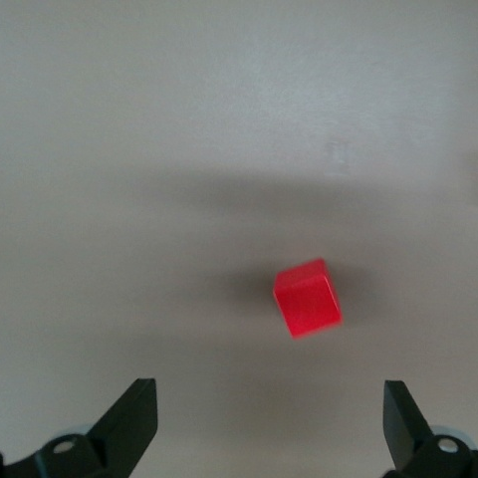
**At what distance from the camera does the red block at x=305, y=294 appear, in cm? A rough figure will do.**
approximately 33 cm

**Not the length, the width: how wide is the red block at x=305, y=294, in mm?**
approximately 50 mm

